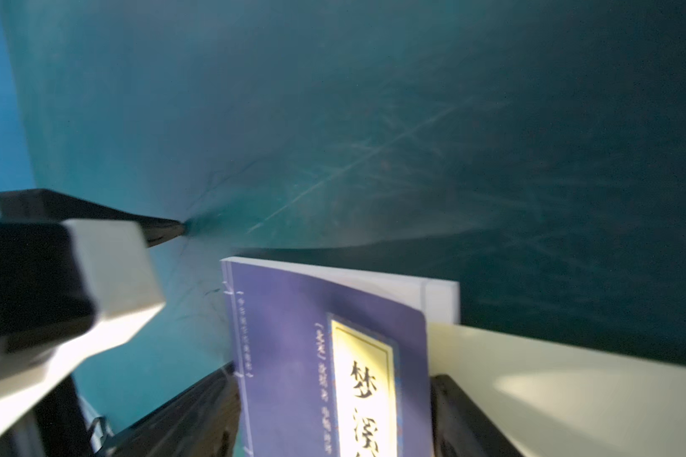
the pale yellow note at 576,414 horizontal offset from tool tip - 2.9 in to the right
